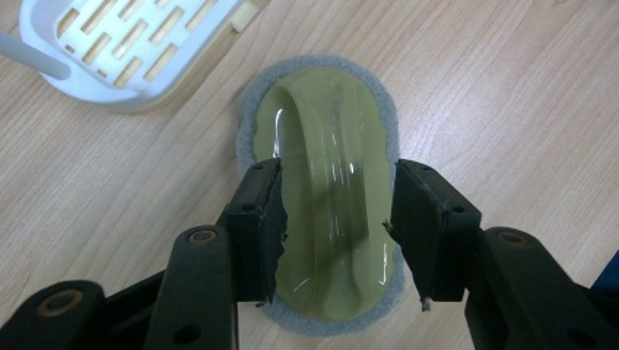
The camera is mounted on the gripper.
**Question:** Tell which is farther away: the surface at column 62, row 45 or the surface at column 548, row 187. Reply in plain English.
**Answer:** The surface at column 548, row 187.

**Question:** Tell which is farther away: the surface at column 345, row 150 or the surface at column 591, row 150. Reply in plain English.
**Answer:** The surface at column 591, row 150.

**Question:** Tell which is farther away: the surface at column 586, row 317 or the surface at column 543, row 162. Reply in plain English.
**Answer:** The surface at column 543, row 162.

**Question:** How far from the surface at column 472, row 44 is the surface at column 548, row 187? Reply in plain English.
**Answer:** Estimated: 3.7in.

